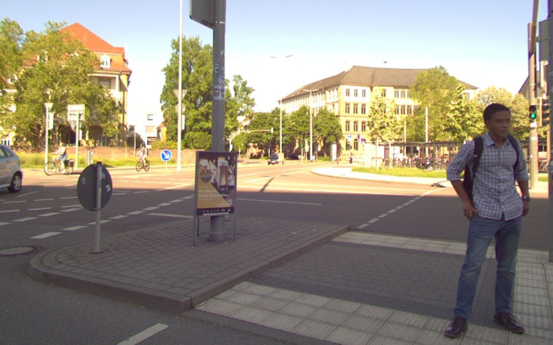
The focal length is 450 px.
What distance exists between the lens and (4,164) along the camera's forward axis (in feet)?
45.7

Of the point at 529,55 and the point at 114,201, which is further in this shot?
the point at 529,55

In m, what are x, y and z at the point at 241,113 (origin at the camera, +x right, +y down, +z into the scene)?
(-6.01, -10.01, 77.92)

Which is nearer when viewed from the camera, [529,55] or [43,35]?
[529,55]

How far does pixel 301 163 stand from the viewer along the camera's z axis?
65998 millimetres

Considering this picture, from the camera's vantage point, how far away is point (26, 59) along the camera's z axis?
57216mm

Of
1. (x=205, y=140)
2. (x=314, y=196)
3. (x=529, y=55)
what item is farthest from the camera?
(x=205, y=140)

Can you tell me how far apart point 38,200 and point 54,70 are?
51856 millimetres

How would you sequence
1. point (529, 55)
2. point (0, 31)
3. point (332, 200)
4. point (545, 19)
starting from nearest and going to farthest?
point (545, 19)
point (332, 200)
point (529, 55)
point (0, 31)

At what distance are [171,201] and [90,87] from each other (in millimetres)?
55107

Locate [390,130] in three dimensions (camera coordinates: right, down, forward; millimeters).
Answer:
(9672, -3500, 38739)

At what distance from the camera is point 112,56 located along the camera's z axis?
252ft

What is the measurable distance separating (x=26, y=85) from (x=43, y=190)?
53.7m

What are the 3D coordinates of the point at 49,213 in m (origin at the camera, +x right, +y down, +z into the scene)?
(-5.15, 0.91, 10.34)

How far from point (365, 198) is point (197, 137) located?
212 ft

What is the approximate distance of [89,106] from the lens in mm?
62623

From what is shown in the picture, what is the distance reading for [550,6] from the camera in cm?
585

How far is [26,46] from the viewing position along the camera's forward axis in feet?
199

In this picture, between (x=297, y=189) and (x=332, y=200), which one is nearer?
(x=332, y=200)

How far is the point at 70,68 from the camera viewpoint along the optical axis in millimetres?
59388

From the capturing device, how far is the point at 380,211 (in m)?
10.4

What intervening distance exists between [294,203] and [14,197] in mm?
8671

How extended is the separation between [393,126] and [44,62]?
51541 millimetres
